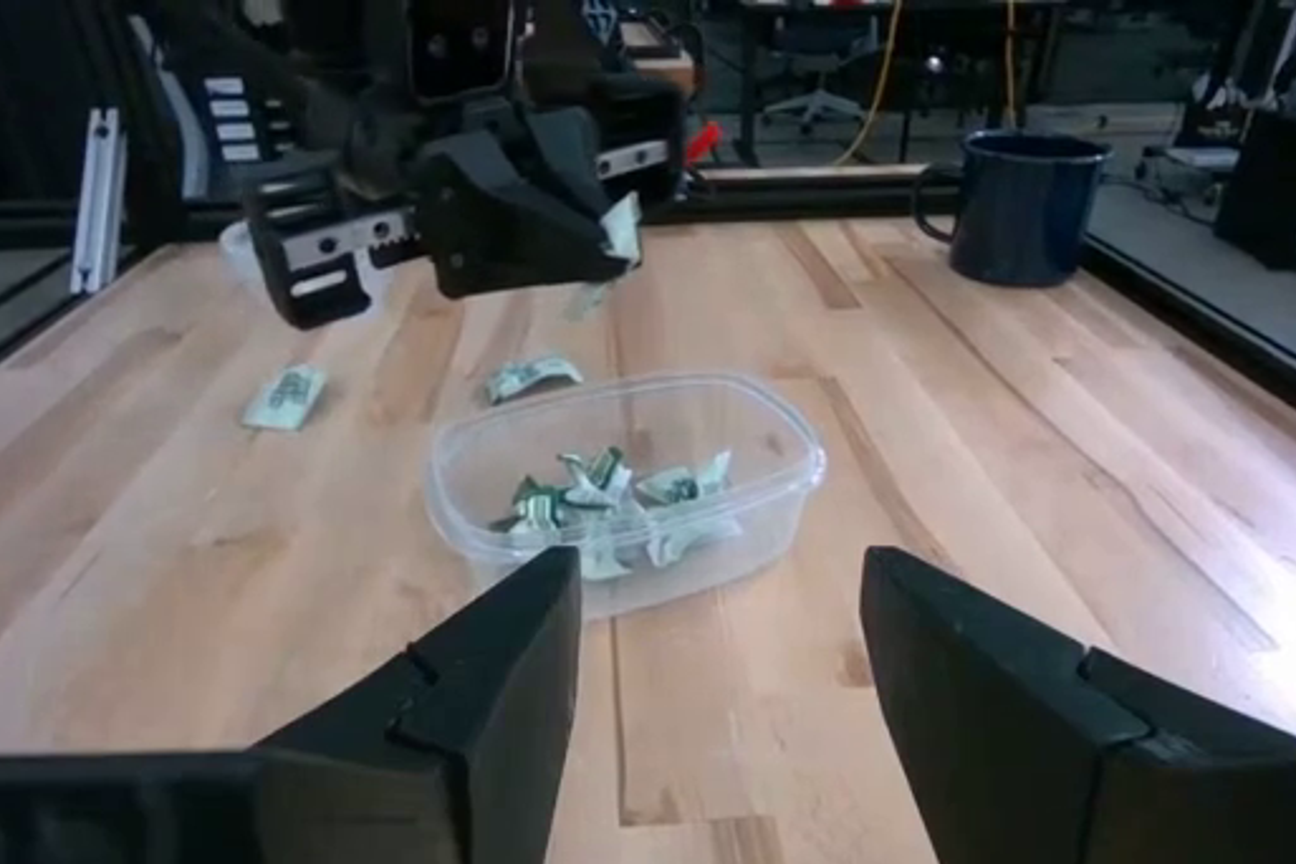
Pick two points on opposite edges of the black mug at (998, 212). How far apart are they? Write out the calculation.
Real size ≈ 11.0 cm
Edges: (980, 281), (1021, 132)
Size in pixels = √((1021 - 980)² + (281 - 132)²) = 155 px
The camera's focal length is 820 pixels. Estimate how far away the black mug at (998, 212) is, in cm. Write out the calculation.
Depth = focal length × real size / size in pixels = 820 × 11.0 / 155 = 58.2 cm
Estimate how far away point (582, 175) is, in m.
0.26
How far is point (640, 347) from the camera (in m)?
0.50
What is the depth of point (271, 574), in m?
0.32
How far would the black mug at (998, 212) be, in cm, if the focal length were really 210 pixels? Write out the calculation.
Depth = focal length × real size / size in pixels = 210 × 11.0 / 155 = 14.9 cm
